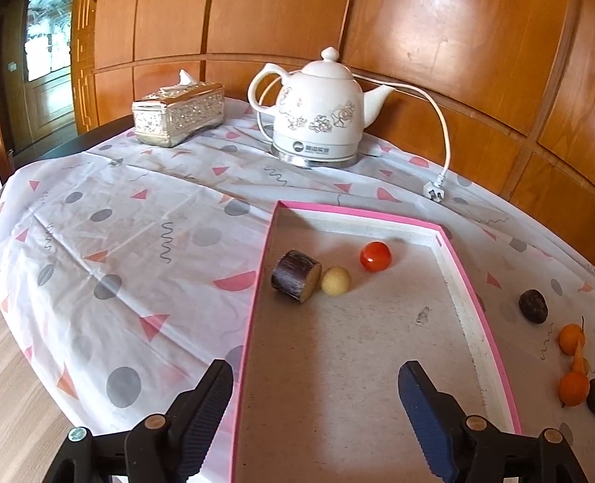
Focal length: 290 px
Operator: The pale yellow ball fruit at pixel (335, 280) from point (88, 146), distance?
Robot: 63cm
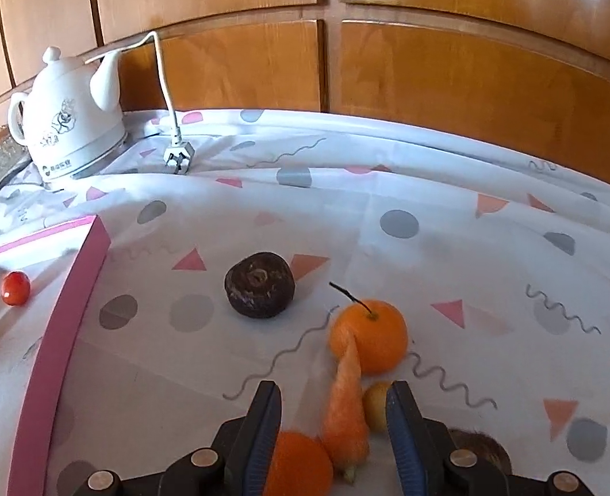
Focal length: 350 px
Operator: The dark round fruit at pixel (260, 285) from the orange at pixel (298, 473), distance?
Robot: 11cm
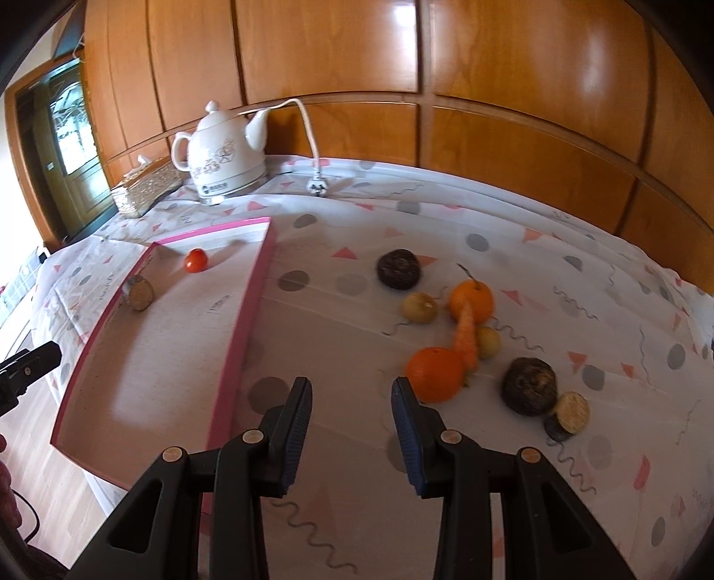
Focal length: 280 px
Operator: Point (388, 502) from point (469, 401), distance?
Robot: 9cm
